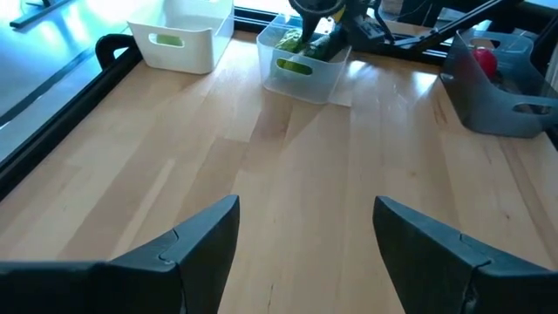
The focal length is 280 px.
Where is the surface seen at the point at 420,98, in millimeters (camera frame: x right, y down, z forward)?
(246, -107, 497)

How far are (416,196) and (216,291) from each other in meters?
0.342

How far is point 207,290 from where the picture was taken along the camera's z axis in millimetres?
72

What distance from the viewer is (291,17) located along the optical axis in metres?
0.531

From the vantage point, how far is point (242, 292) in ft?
0.895

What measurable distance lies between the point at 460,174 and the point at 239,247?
1.039ft

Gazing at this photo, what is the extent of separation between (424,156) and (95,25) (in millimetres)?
2695

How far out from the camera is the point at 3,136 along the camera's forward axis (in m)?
1.435

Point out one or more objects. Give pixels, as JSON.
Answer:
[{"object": "clear basket", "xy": [300, 64]}]

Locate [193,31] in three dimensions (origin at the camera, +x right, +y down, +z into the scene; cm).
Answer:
(-13.5, -19.5, 42.8)

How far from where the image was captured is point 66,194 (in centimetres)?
32.3

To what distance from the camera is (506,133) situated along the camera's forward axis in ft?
1.459

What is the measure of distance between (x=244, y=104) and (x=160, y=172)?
6.64 inches

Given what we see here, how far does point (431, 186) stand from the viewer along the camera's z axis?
14.72 inches

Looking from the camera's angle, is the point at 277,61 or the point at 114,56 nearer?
the point at 277,61

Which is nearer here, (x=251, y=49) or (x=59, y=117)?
(x=59, y=117)

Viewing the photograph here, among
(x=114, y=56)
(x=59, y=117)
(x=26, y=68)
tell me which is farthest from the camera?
(x=26, y=68)

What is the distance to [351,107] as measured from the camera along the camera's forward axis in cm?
46.6
